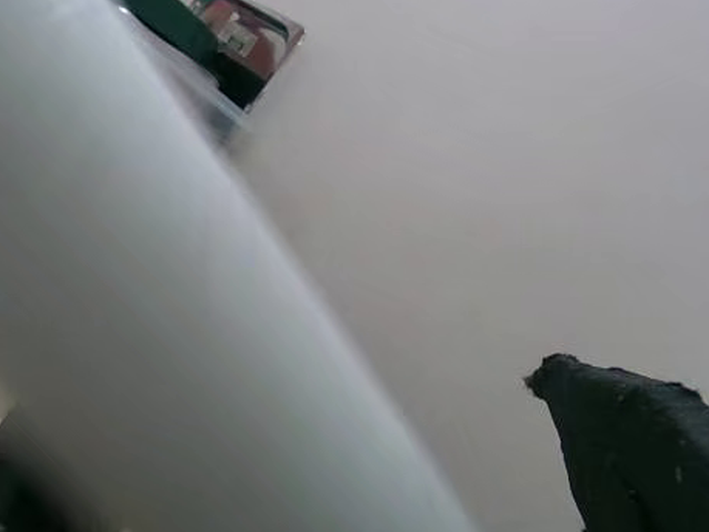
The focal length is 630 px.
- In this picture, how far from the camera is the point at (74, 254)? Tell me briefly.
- 6.2 centimetres from the camera.
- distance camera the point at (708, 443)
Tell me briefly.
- About 7.1 centimetres from the camera.
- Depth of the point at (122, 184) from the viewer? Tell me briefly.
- It's roughly 6.5 centimetres from the lens.
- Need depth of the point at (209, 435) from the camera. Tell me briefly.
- Roughly 6.4 centimetres from the viewpoint.
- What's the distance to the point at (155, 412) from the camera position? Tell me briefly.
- That's 6.3 centimetres.
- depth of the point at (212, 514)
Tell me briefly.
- Looks like 6.4 centimetres.
